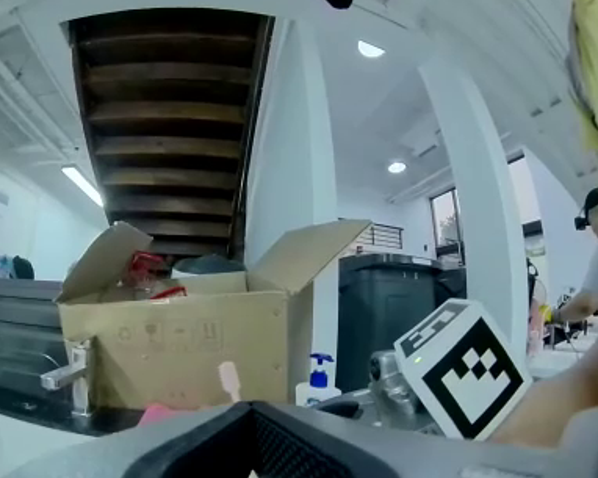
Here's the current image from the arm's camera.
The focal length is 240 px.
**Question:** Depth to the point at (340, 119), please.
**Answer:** Roughly 4.606 m.

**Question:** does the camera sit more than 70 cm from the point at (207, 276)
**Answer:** Yes.

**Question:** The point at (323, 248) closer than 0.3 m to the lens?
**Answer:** No.

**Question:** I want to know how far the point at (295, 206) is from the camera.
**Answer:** The depth is 1.056 m.

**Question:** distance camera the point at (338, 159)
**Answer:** Maybe 5.755 m.

